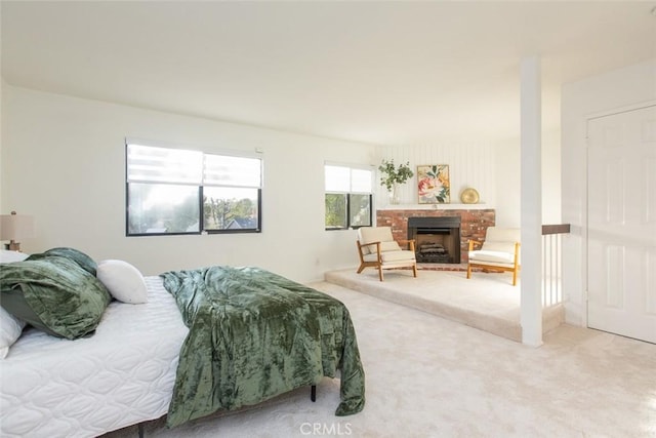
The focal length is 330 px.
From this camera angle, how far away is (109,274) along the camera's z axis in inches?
84.7

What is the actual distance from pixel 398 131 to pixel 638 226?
3162 mm

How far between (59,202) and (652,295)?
5.78 meters

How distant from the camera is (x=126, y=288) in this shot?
2.15 metres

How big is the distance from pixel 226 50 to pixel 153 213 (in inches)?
93.5

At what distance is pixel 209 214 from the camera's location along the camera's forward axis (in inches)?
176

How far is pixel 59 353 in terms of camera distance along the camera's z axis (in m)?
1.43

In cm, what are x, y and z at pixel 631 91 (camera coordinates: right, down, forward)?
(272, -114, 291)

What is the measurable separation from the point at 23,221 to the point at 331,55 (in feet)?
9.36

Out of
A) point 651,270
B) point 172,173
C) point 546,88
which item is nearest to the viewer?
point 651,270

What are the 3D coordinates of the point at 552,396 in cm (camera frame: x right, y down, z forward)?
(139, 110, 201)

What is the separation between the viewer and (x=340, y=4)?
6.70 feet

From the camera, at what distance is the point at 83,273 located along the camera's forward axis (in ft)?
6.69

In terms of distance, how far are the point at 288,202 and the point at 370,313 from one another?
2.21 metres

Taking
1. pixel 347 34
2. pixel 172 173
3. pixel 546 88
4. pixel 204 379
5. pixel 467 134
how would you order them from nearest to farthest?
pixel 204 379 < pixel 347 34 < pixel 546 88 < pixel 172 173 < pixel 467 134

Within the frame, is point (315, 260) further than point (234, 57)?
Yes

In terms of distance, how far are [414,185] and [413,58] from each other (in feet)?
12.0

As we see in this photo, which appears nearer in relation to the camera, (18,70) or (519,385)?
(519,385)

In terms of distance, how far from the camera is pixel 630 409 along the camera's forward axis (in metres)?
1.87

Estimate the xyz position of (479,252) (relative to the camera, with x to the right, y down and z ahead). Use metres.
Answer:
(2.24, 0.50, 4.81)

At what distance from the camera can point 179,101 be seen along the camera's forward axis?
3.68m

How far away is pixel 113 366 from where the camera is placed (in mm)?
1491
